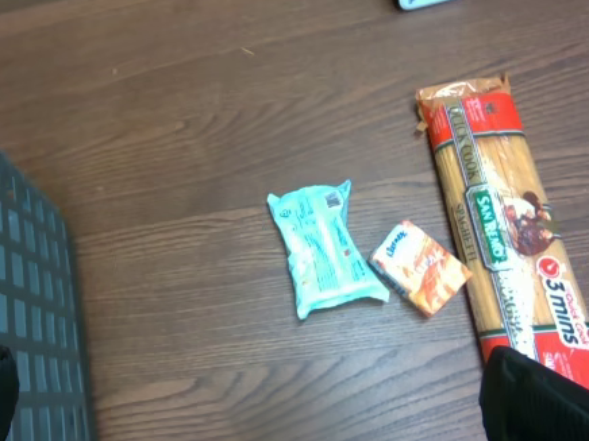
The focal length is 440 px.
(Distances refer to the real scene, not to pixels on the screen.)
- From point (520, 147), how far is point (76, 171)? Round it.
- Straight-line distance, point (520, 147) to point (76, 171): 0.47 metres.
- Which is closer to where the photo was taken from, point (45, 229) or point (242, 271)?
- Between point (45, 229) and point (242, 271), the one that comes first in depth is point (45, 229).
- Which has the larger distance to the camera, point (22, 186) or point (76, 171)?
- Of point (22, 186) and point (76, 171), the camera is farther from point (76, 171).
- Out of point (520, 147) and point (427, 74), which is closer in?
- Weighing point (520, 147) against point (427, 74) for camera distance, the nearer is point (520, 147).
